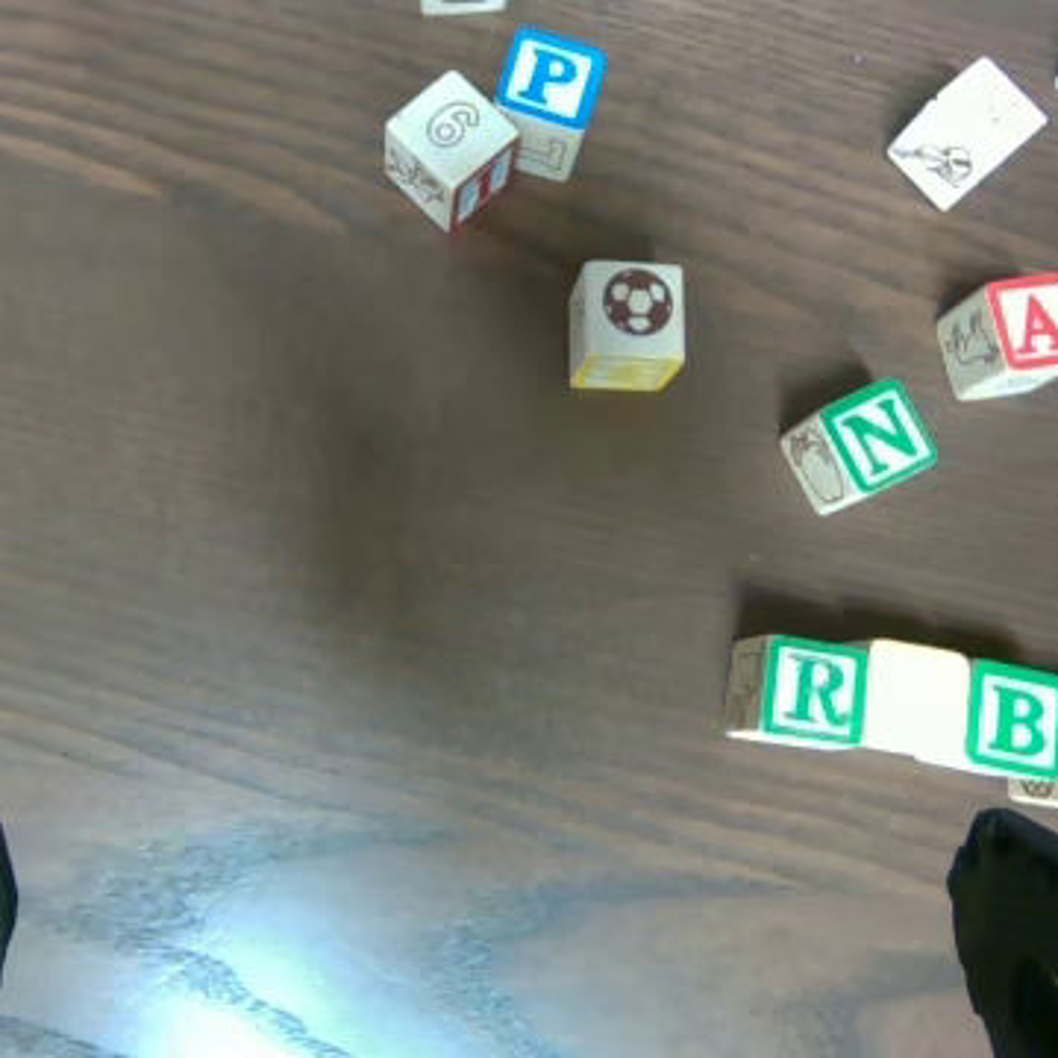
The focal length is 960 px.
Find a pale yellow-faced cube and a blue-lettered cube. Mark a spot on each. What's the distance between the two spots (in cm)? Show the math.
Pale yellow-faced cube: pixel (627, 295), depth ≈ 28.3 cm
Blue-lettered cube: pixel (556, 63), depth ≈ 29.6 cm
Gap across the image ≈ 7.8 cm
Depth gap = 29.6 − 28.3 = 1.3 cm
Distance = √(gap across the image² + depth gap²) = √(7.8² + 1.3²) = 7.9 cm
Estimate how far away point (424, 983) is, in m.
0.27
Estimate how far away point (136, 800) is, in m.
0.27
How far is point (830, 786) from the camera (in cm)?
29.2
